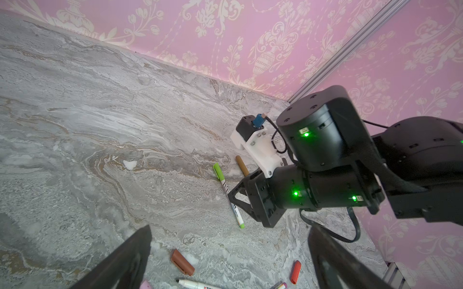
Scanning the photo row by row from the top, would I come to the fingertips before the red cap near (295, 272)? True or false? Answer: True.
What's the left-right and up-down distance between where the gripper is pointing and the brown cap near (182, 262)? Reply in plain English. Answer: You point straight at the brown cap near (182, 262) after moving 2.8 in to the left and 6.8 in down.
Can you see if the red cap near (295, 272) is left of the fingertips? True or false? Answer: false
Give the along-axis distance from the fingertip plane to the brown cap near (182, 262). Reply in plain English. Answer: The forward distance from the fingertips along the gripper's pointing direction to the brown cap near (182, 262) is 3.1 in.
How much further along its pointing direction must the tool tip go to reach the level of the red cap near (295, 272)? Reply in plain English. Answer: The approach depth from the fingertips to the red cap near (295, 272) is about 4.9 in.
